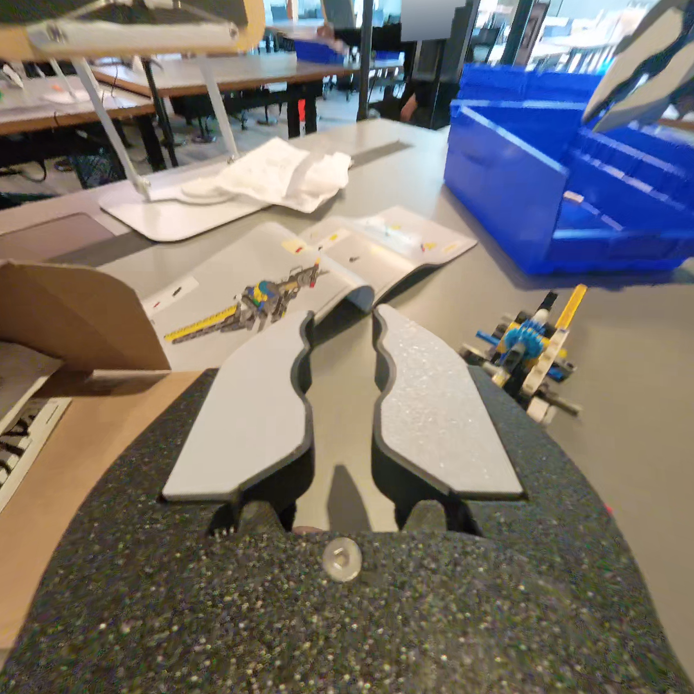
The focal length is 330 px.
Give me the depth of the spot at (390, 184). In millimetres, please.
502
quick q: the spot at (511, 182) farther from cam than the spot at (486, 448)?
Yes.
What's the range from the camera to the spot at (332, 509)? In millimetres, please.
179
Tell me how far into the scene the spot at (389, 393) sits, measured from the camera. In millimetres, please.
86
which one is more distant the spot at (621, 501) or the spot at (518, 21)
spot at (518, 21)
